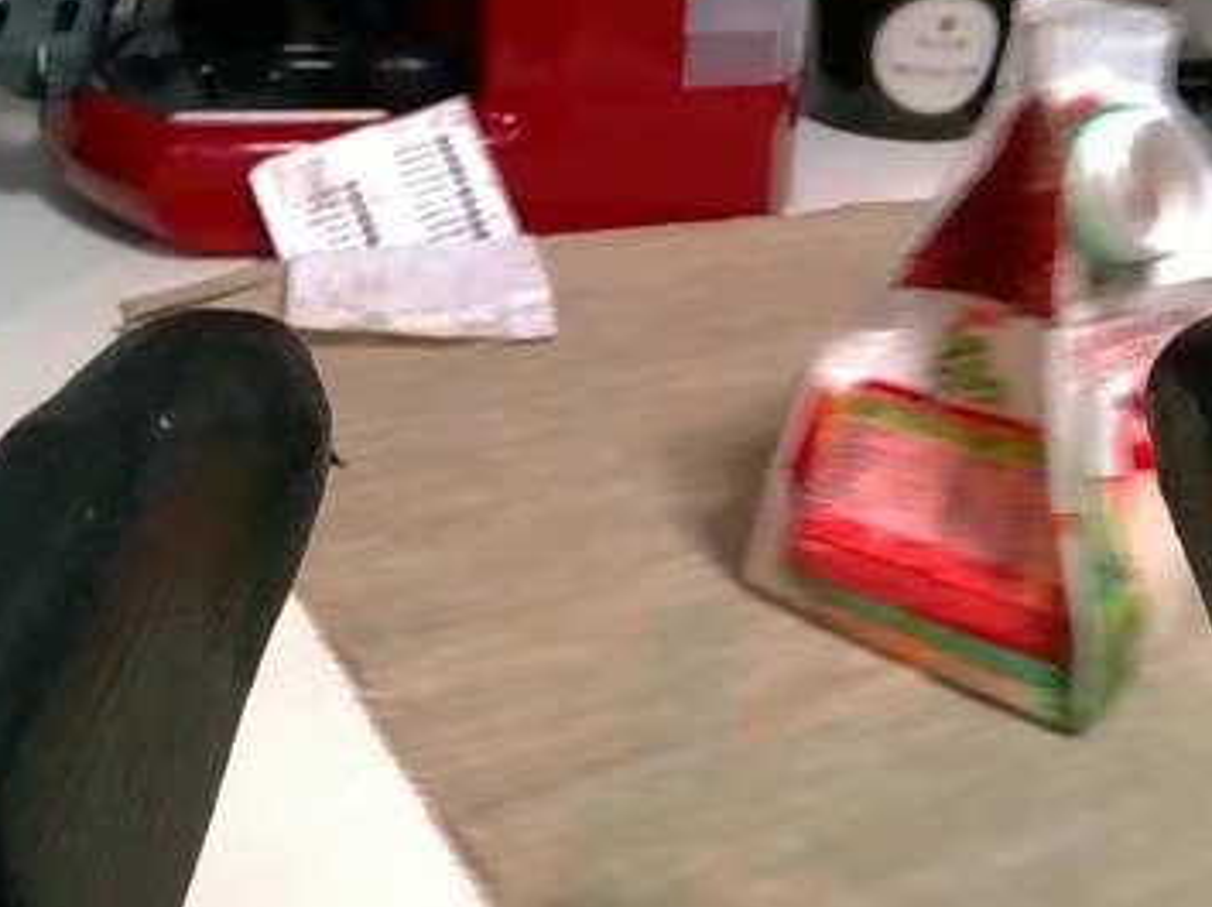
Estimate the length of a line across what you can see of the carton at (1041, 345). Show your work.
Real size ≈ 13.1 cm
Opposite edges: (910, 665), (1170, 31)
Size in pixels = √((1170 − 910)² + (665 − 31)²) = 685 px
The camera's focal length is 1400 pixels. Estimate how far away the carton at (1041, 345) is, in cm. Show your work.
Distance = focal length × real size / size in pixels = 1400 × 13.1 / 685 = 26.8 cm
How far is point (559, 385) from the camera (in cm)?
36.6
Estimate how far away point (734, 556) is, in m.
0.292
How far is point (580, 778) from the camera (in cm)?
22.9
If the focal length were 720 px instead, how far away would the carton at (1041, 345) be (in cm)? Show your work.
Distance = focal length × real size / size in pixels = 720 × 13.1 / 685 = 13.8 cm
